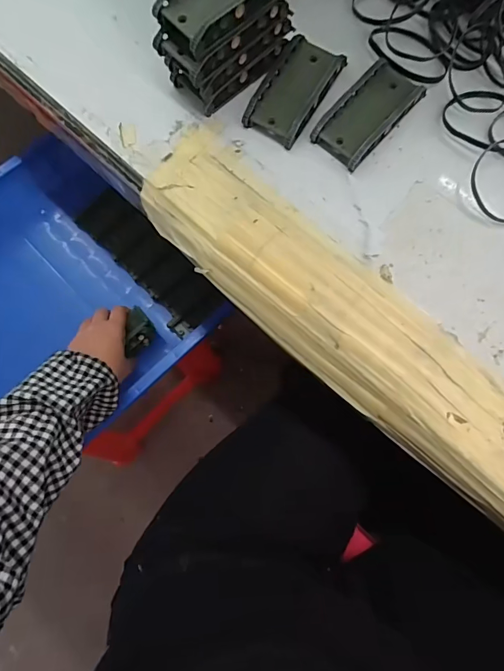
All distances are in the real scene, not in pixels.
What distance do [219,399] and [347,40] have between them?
0.82 m

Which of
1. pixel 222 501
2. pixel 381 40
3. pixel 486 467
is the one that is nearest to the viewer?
pixel 486 467

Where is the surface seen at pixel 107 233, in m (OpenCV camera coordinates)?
(-0.210, -0.149, 0.588)

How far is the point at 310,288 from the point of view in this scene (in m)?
0.28

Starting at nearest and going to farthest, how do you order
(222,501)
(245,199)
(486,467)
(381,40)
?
(486,467) < (245,199) < (381,40) < (222,501)

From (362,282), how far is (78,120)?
0.824ft

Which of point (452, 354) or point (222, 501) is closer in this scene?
point (452, 354)

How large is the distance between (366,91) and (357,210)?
95 millimetres

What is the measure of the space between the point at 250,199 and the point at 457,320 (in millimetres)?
173

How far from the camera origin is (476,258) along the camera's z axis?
0.974 ft

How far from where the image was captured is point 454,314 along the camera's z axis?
0.28 metres

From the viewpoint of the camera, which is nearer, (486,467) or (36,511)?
(486,467)

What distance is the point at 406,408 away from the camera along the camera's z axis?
266 mm

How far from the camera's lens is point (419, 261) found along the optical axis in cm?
29.5

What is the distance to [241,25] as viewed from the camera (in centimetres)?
27.1

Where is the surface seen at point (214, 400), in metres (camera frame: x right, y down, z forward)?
(-0.096, 0.165, 1.025)

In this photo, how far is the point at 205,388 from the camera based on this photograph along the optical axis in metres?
1.02

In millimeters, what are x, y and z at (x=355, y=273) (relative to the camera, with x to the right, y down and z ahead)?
(74, -44, 287)

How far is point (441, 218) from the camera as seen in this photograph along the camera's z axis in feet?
0.99

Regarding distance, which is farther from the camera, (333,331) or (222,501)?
(222,501)

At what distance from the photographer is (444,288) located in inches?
11.39

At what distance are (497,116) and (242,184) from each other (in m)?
0.22

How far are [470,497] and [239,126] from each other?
32.0 centimetres
